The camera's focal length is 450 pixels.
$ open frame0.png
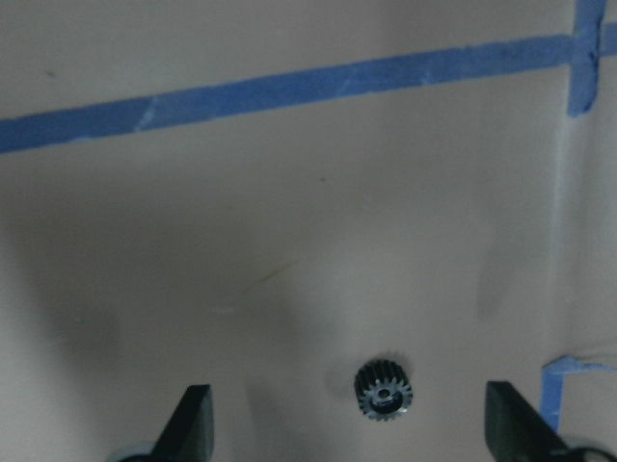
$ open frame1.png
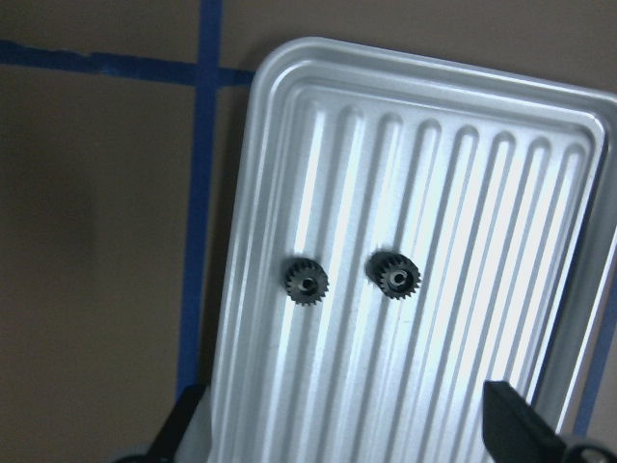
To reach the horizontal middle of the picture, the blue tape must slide left.
